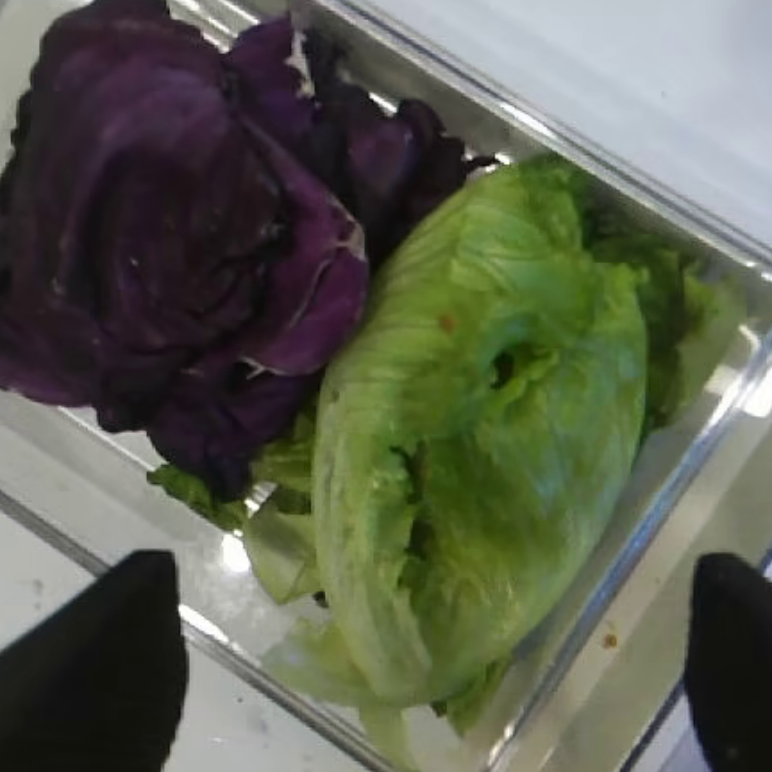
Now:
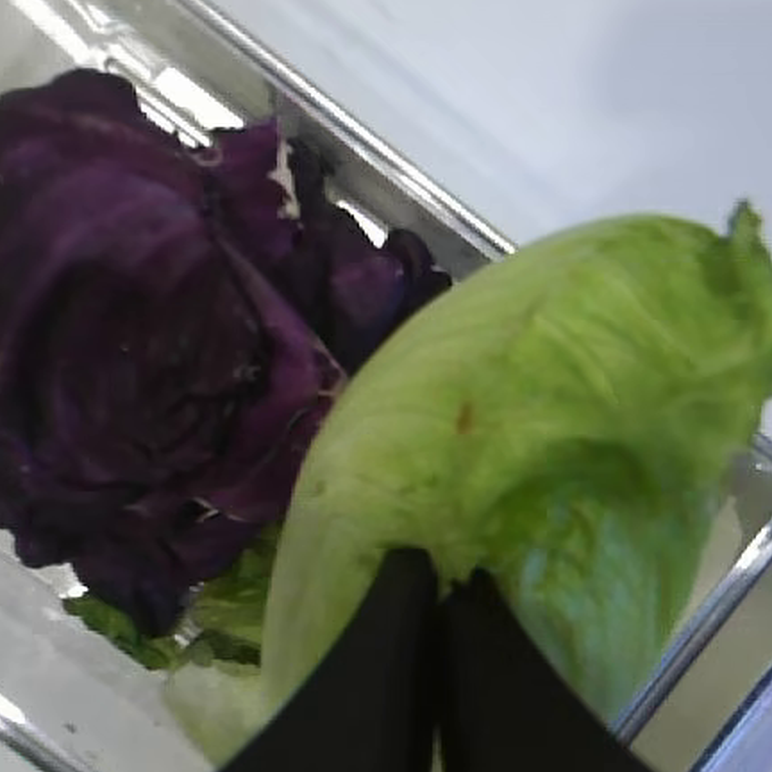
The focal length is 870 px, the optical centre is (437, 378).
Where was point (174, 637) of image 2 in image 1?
[244, 501]
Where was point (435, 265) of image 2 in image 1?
[444, 131]
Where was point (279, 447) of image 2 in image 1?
[309, 301]
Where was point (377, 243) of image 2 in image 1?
[389, 114]
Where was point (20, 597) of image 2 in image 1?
[115, 477]
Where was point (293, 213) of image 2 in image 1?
[309, 92]
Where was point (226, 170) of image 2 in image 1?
[246, 60]
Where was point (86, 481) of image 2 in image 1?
[149, 347]
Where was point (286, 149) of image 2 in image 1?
[301, 38]
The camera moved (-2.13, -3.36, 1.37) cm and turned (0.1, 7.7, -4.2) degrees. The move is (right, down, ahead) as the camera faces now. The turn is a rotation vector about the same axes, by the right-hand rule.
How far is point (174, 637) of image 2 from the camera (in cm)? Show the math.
In image 1: (244, 501)
Lens distortion: small
Without the rotation = (244, 501) rotated by (-0.1, -7.7, 4.2) degrees = (108, 488)
Shift in y = 488 − 637 = -149 px
Pixels from centre = 488 − 378 = 110 px
Depth = (focal length × move down − pixels from centre × move ahead) / shift = (870 × (-3.36) − 110 × 1.37) / (-149) = (-2923.2 − 150.7) / (-149) = -3073.9 / (-149) = 20.6 cm
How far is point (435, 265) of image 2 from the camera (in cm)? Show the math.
In image 1: (444, 131)
Lens distortion: small
Without the rotation = (444, 131) rotated by (-0.1, -7.7, 4.2) degrees = (345, 128)
Shift in y = 128 − 265 = -137 px
Pixels from centre = 128 − 378 = -250 px
Depth = (focal length × move down − pixels from centre × move ahead) / shift = (870 × (-3.36) − (-250) × 1.37) / (-137) = (-2923.2 − (-342.5)) / (-137) = -2580.7 / (-137) = 18.8 cm
